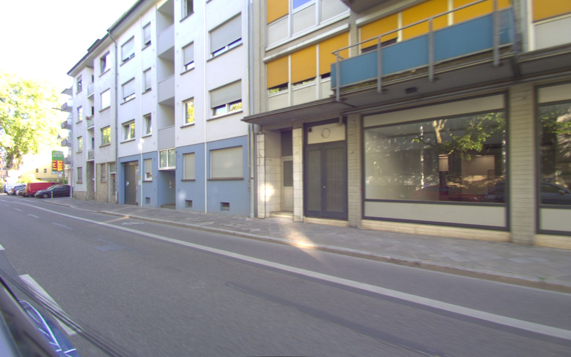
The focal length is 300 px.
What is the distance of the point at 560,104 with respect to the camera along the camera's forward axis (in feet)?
20.8

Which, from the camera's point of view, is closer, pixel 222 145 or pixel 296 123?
pixel 296 123

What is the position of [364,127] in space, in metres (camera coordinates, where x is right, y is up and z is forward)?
(2.47, 1.45, 8.83)

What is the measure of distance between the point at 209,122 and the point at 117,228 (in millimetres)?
5955

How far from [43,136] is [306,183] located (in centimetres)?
7984

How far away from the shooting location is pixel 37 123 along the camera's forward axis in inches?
2599

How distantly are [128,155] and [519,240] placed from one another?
70.6 ft

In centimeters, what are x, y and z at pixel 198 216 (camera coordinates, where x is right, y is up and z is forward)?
(-382, -175, 1379)

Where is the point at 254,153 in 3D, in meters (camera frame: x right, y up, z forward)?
(-1.05, 0.92, 11.64)

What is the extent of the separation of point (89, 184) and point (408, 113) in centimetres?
2862

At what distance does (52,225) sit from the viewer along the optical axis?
12174mm

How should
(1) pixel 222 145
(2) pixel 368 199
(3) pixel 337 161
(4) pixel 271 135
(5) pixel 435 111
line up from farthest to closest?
(1) pixel 222 145
(4) pixel 271 135
(3) pixel 337 161
(2) pixel 368 199
(5) pixel 435 111

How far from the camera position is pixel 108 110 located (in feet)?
76.6

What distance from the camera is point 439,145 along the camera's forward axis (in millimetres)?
15224

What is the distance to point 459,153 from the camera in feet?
62.0

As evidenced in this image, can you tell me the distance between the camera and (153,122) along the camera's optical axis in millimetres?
18087

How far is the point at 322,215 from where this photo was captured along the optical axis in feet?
32.2

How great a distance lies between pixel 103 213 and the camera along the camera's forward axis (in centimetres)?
1714

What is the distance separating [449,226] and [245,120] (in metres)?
8.35

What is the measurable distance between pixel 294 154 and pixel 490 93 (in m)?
6.58

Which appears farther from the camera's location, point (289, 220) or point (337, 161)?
point (289, 220)

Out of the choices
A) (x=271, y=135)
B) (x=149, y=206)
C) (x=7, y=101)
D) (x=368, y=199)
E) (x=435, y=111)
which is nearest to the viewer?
(x=435, y=111)

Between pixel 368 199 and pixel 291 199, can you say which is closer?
pixel 368 199
